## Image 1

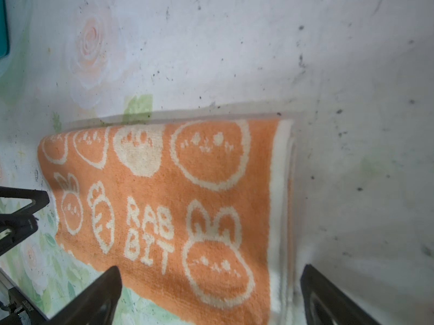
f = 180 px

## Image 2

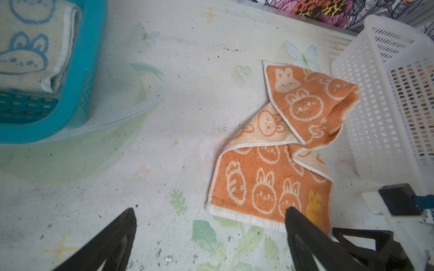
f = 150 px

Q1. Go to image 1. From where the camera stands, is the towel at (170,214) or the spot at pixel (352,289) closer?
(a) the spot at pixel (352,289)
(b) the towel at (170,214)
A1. a

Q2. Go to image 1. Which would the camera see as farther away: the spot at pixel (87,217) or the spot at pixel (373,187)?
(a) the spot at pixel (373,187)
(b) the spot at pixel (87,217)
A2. b

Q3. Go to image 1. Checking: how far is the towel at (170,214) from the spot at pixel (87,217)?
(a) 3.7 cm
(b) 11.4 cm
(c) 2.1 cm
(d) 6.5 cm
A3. b

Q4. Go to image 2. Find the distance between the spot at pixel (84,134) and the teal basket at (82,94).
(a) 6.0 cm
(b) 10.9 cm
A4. b

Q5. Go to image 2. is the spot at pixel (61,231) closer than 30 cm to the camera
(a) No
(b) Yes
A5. b

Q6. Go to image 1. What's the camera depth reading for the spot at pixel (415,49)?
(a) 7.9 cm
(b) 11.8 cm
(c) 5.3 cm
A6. a

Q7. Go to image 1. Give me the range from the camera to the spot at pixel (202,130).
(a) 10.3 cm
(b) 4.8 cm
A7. a

